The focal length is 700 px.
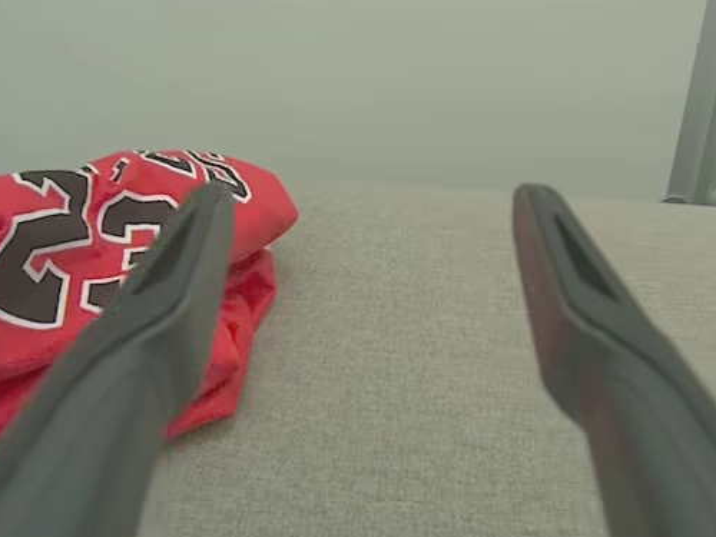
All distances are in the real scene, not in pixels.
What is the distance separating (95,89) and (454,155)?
44.4 centimetres

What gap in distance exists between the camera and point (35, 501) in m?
0.064

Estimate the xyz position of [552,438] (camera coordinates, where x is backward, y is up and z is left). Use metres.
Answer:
(-0.308, -0.071, -0.082)

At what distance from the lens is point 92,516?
68 mm

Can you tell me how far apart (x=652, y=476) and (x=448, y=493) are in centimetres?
23.0

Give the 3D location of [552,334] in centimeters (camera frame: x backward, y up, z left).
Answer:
(-8.8, -0.8, -2.4)

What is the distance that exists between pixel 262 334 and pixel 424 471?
0.376 feet

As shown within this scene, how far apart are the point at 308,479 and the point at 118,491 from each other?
230mm

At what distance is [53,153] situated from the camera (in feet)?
2.913

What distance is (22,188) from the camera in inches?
10.72

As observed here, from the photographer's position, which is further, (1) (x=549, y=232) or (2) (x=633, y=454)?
(1) (x=549, y=232)

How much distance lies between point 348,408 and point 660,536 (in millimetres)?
263

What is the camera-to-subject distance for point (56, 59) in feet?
2.689

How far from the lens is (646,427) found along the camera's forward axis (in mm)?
72

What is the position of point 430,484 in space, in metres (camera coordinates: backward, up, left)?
(-0.291, -0.084, -0.028)

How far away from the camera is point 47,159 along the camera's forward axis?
891mm

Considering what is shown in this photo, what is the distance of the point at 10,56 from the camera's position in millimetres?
824

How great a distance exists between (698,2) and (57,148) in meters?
0.772

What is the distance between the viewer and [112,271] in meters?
0.305
